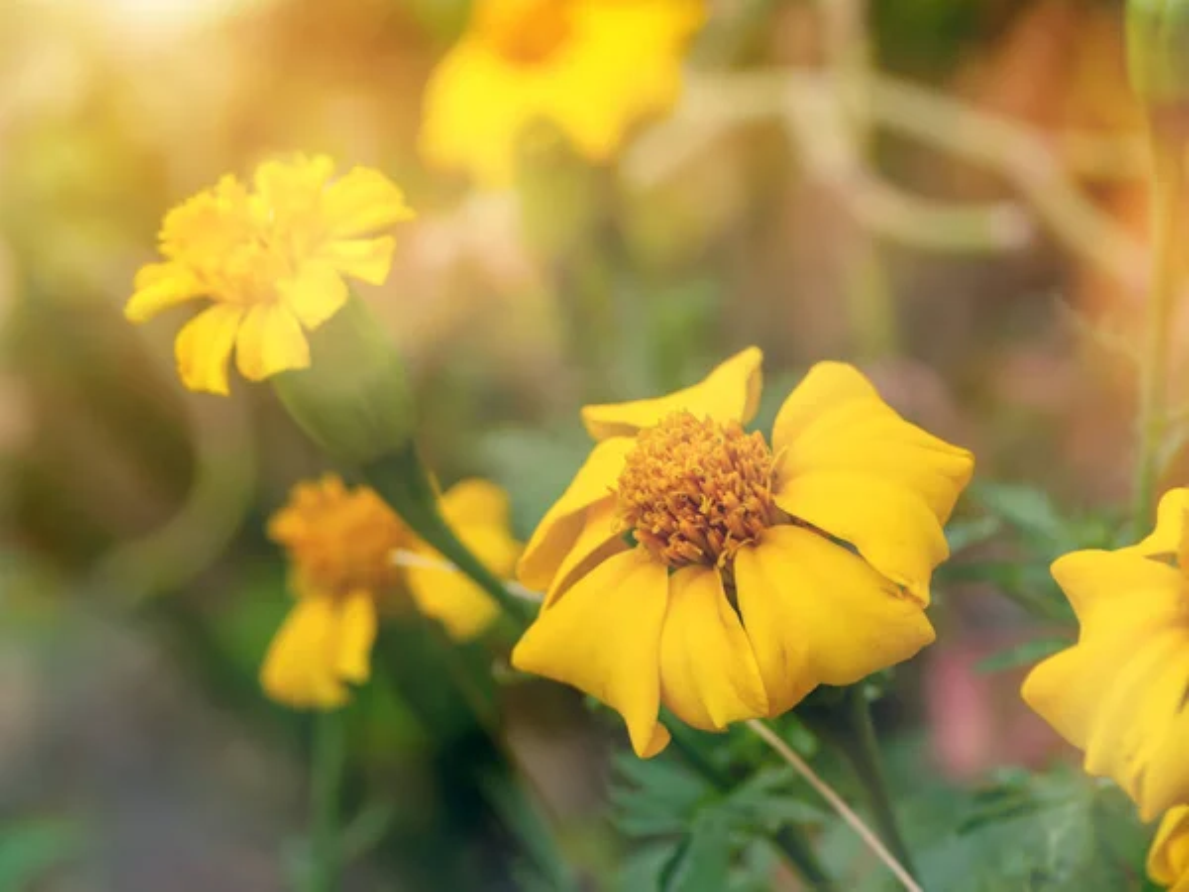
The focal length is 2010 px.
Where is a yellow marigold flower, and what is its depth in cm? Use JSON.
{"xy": [740, 550], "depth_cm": 18.0}
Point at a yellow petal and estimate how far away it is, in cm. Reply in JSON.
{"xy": [866, 474], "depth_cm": 17.8}
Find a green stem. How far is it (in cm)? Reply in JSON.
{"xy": [1160, 320], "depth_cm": 20.7}
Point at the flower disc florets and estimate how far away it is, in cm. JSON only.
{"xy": [696, 490], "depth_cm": 18.3}
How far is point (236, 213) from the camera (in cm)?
19.6
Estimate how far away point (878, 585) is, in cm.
17.1
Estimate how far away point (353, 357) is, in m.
0.200
